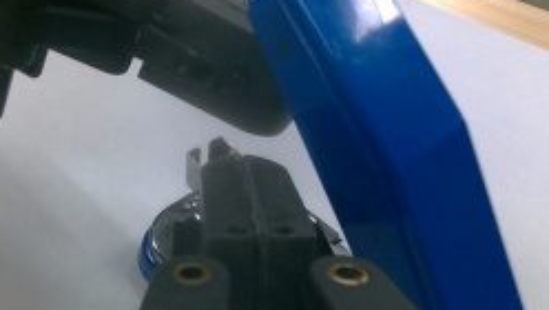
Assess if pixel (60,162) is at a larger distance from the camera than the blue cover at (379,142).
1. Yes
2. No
1
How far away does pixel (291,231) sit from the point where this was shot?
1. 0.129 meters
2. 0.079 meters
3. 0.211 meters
2
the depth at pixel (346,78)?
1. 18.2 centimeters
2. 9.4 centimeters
2
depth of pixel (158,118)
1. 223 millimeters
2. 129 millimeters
1
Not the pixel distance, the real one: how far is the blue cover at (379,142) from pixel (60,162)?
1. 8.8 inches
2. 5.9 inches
2
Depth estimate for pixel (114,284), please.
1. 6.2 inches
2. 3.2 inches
1
